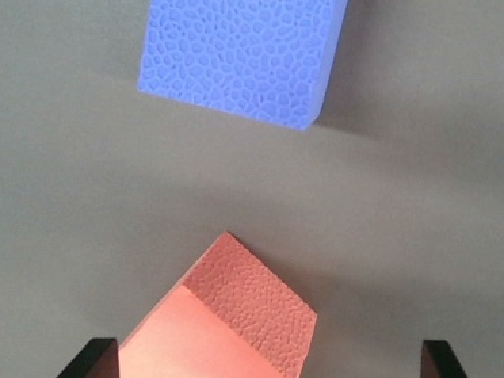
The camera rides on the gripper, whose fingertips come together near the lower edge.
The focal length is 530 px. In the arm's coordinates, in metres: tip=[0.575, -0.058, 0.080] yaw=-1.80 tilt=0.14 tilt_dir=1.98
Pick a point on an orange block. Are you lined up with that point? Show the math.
Orange block: at (220, 362)
Going straight down, the gripper lands at: (300, 273)
Offset right in the image: about -0.024 m
Offset up in the image: about -0.014 m
Image right, in the arm's axes = (cos(yaw), sin(yaw)) = (cos(-1.80), sin(-1.80)) = (-0.227, -0.974)
Image up, in the arm's axes = (-sin(yaw), cos(yaw)) = (0.974, -0.227)
Move = offset right * image right + offset up * image up = -0.024 * (-0.227, -0.974) + (-0.014) * (0.974, -0.227) = (-0.008, 0.027) m
Target = tip + move = (0.575, -0.058) + (-0.008, 0.027) = (0.567, -0.031) m
Distance to move = sqrt((-0.008)^2 + 0.027^2) = 0.028 m
Lined up (within 0.02 m)? 0.028 >= 0.02, so no
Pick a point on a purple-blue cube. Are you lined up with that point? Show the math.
Purple-blue cube: at (245, 19)
Going straight down, the gripper lands at: (300, 273)
Offset right in the image: about -0.009 m
Offset up in the image: about 0.109 m
Image right, in the arm's axes = (cos(yaw), sin(yaw)) = (cos(-1.80), sin(-1.80)) = (-0.227, -0.974)
Image up, in the arm's axes = (-sin(yaw), cos(yaw)) = (0.974, -0.227)
Move = offset right * image right + offset up * image up = -0.009 * (-0.227, -0.974) + 0.109 * (0.974, -0.227) = (0.108, -0.016) m
Target = tip + move = (0.575, -0.058) + (0.108, -0.016) = (0.683, -0.074) m
Distance to move = sqrt(0.108^2 + (-0.016)^2) = 0.109 m
Lined up (within 0.02 m)? 0.109 >= 0.02, so no
